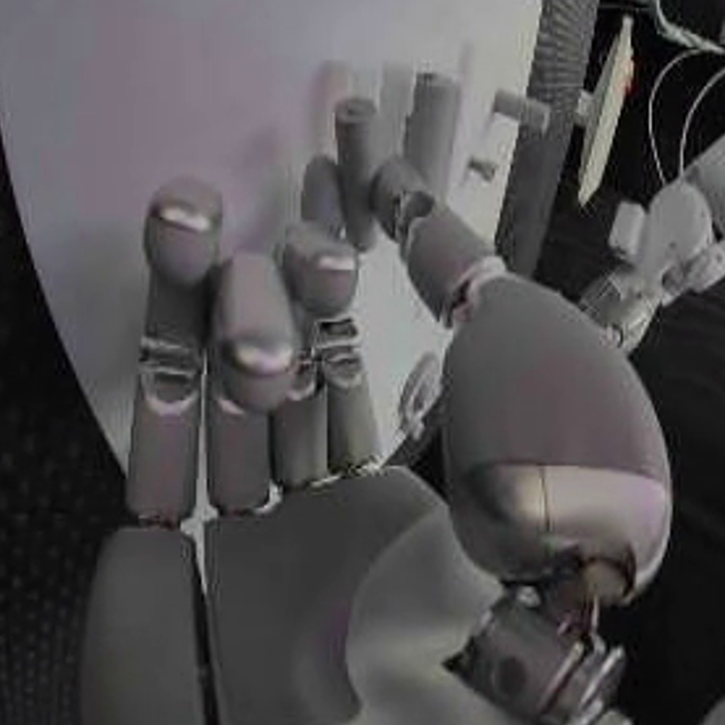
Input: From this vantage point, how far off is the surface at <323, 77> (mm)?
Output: 121 mm
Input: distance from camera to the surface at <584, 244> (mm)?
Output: 1575 mm
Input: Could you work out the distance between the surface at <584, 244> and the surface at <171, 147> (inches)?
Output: 77.4 in
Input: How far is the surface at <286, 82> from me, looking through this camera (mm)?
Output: 111 mm
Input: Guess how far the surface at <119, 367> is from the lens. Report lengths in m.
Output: 0.112 m
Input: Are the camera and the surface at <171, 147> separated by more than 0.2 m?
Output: no
